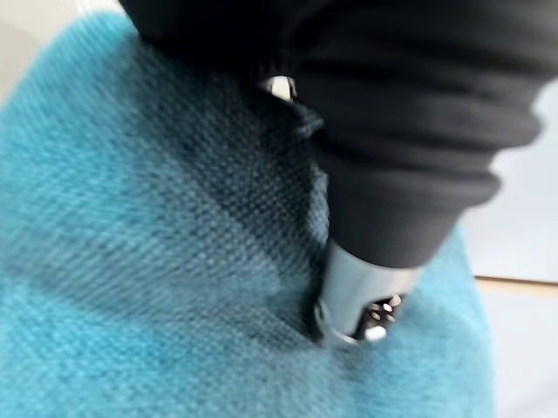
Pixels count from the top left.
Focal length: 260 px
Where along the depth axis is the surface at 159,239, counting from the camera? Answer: 3.2 inches
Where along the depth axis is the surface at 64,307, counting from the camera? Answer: 3.1 inches
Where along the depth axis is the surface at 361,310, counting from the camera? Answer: 3.2 inches
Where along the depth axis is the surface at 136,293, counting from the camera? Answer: 3.2 inches
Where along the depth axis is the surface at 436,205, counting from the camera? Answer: 2.3 inches
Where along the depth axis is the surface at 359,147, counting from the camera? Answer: 2.4 inches
